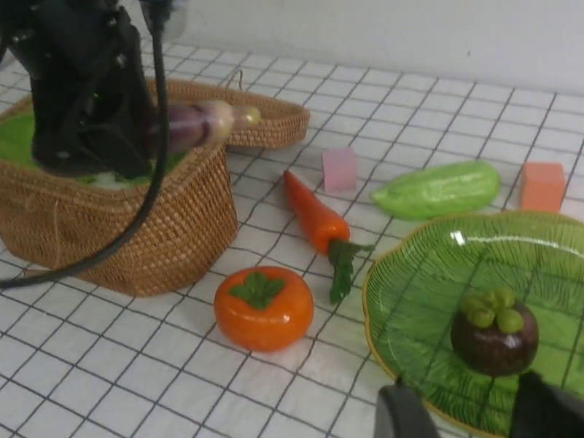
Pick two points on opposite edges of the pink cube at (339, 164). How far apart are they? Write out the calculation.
Real span ≈ 5.3 cm
Endpoints: (339, 148), (339, 195)
Apparent span = 195 - 148 = 47 px
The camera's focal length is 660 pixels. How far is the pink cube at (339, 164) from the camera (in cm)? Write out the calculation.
Depth = focal length · real span / apparent span = 660 · 5.3 / 47 = 74.4 cm
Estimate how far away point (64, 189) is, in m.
0.624
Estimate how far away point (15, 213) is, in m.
0.693
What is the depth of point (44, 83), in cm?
39.8
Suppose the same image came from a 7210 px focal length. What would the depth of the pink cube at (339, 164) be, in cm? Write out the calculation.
Depth = focal length · real span / apparent span = 7210 · 5.3 / 47 = 813.0 cm
